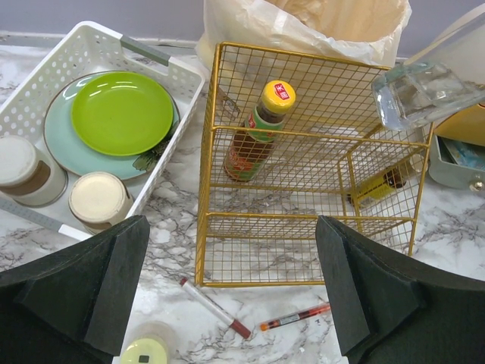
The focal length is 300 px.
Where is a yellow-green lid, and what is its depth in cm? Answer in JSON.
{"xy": [145, 350], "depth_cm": 29.8}
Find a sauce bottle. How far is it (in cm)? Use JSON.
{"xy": [251, 147], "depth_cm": 34.9}
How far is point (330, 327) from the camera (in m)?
0.447
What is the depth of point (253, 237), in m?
0.466
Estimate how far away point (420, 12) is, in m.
0.574
